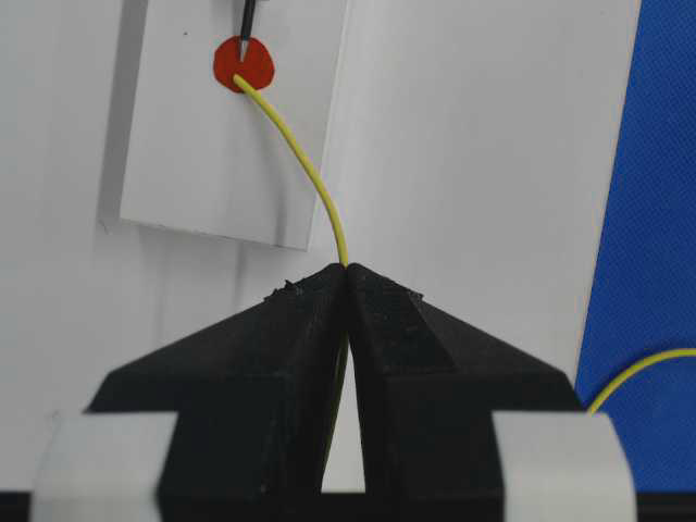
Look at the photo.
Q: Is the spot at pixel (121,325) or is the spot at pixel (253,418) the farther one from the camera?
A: spot at pixel (121,325)
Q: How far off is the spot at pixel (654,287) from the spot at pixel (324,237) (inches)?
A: 4.3
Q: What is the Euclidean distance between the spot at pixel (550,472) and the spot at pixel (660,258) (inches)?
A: 7.2
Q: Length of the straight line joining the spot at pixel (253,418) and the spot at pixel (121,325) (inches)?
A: 6.4
